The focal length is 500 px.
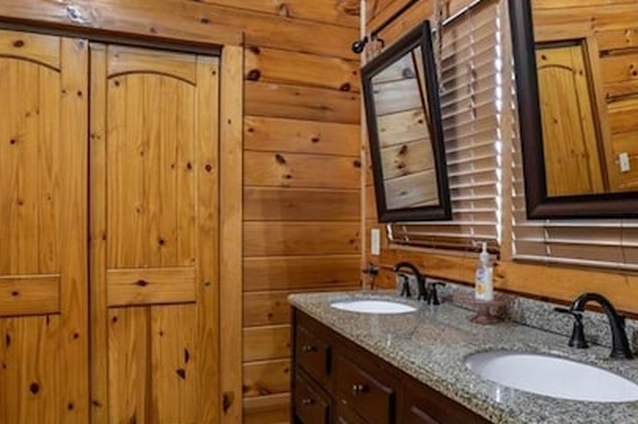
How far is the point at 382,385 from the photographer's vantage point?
1.28 metres

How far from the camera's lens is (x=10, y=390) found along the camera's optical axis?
2162mm

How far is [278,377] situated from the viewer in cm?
249

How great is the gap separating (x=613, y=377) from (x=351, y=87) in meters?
1.98

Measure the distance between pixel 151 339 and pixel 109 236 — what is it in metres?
0.52

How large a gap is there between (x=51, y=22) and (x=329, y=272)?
1.68 meters

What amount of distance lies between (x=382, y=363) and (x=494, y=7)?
4.10ft

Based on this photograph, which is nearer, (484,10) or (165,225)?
(484,10)

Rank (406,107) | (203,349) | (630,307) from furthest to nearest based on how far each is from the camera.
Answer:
(203,349), (406,107), (630,307)

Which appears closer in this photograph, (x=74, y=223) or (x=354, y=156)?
(x=74, y=223)

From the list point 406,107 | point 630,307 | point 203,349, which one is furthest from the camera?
point 203,349

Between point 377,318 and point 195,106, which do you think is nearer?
point 377,318

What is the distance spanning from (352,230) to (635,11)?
1717 mm

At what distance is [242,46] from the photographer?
8.03ft

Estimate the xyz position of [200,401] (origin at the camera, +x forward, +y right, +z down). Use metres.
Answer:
(2.42, -0.57, 0.92)

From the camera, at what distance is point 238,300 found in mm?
2407

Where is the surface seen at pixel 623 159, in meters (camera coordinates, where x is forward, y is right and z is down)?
(1.17, 0.74, -0.13)

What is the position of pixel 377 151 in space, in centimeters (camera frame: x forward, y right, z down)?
(228, 27, -28)

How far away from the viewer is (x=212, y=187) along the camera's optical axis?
2.45 metres

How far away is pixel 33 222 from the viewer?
2.19m

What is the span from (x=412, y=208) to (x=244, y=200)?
2.75 feet

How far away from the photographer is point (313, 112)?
258cm

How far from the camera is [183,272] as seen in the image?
2.39 m
